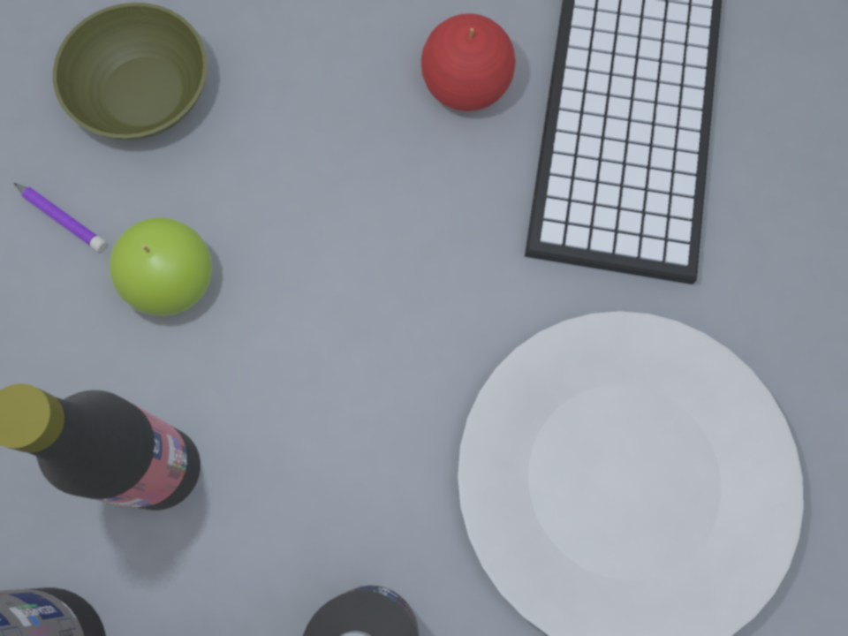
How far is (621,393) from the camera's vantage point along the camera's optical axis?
635mm

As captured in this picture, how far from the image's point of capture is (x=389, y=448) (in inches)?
24.66

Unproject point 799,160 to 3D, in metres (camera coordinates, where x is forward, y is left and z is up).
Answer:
(0.693, -0.301, 0.126)

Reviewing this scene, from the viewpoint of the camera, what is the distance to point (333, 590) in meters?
0.599

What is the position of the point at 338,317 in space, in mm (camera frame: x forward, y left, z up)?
(652, 64, 0)

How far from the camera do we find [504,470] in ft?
2.012

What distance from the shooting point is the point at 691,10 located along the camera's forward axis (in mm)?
711

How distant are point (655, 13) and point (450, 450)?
39.3cm

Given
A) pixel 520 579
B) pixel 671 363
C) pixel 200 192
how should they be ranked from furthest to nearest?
pixel 200 192 > pixel 671 363 > pixel 520 579

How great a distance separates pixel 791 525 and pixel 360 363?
1.056ft

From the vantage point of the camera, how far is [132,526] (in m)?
0.609

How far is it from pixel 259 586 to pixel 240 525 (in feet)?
0.145

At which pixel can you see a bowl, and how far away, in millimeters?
[130, 71], 702 millimeters

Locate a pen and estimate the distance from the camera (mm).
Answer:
(62, 217), 661 mm

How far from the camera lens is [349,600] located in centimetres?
47.4

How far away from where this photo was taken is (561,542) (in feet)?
1.988

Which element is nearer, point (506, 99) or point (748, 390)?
point (748, 390)

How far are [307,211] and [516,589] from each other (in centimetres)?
32.0
